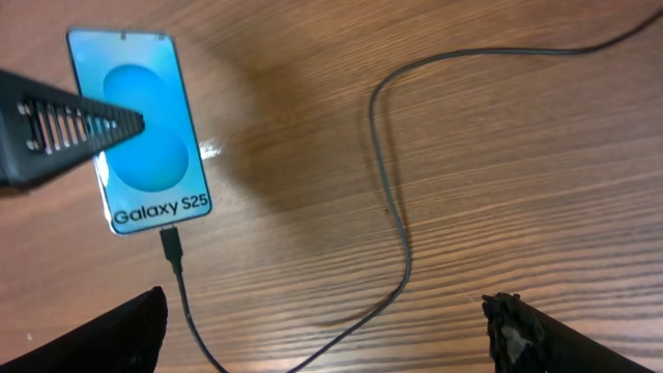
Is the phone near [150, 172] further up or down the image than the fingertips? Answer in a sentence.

The phone near [150, 172] is further up in the image.

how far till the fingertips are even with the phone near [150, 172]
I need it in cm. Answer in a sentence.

The fingertips would draw even with the phone near [150, 172] after a forward move of 15.4 centimetres.

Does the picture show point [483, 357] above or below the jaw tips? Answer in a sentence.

In the picture, point [483, 357] is below the jaw tips.

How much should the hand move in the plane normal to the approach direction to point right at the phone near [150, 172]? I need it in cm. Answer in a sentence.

It's 13.1 centimetres left and 2.2 centimetres down in the gripper's frame.

